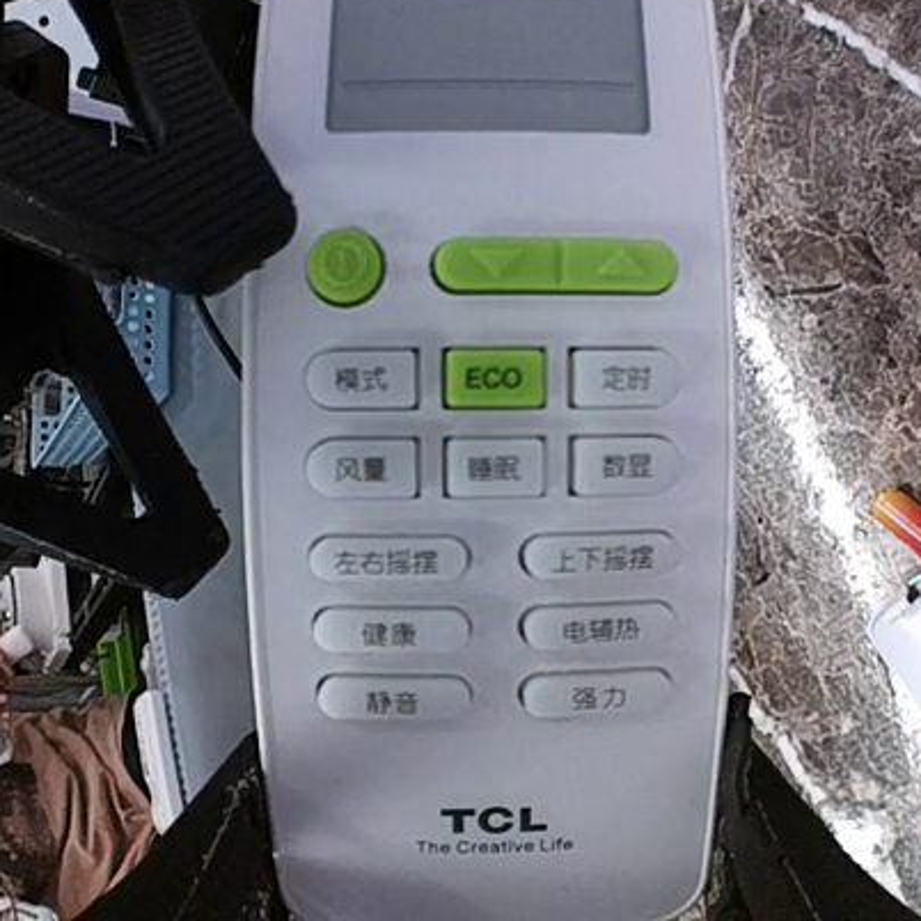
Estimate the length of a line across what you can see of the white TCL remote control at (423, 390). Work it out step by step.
Actual size ≈ 5.3 cm
Endpoints: (246, 390), (731, 390)
Size in the image = 731 - 246 = 485 px
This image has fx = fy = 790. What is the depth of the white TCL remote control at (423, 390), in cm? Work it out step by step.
Depth = focal length * actual size / size in the image = 790 * 5.3 / 485 = 8.6 cm
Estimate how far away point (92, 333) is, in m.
0.138
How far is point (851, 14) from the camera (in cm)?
21.1
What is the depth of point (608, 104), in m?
0.085
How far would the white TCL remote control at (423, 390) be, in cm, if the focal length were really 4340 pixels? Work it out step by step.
Depth = focal length * actual size / size in the image = 4340 * 5.3 / 485 = 47.4 cm
